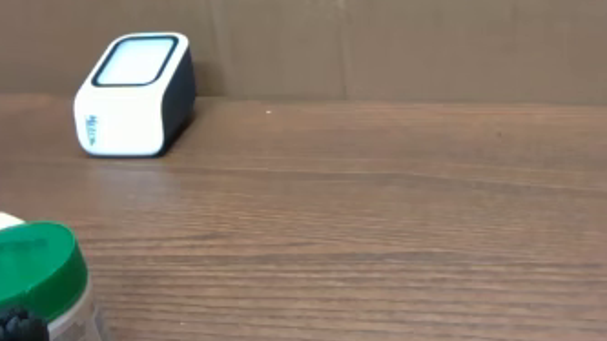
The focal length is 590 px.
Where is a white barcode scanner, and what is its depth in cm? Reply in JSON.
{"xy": [133, 97], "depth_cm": 54.9}
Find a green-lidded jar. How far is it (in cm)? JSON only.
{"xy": [20, 268], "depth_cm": 28.5}
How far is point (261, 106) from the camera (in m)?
0.66
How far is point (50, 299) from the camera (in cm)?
27.8
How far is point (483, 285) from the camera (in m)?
0.37
